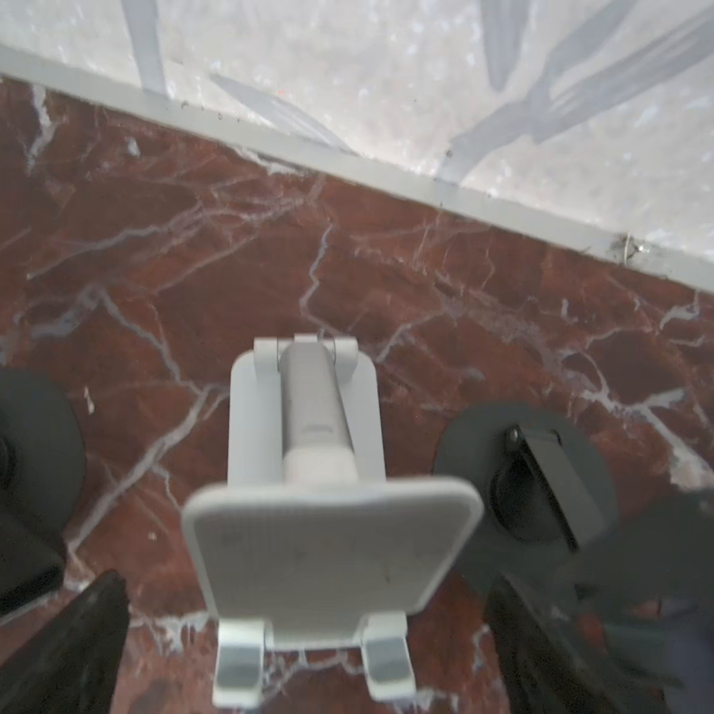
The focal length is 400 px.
fingertips—the white stand located at (323,548) distance, in centimetres?
Something like 1.1 cm.
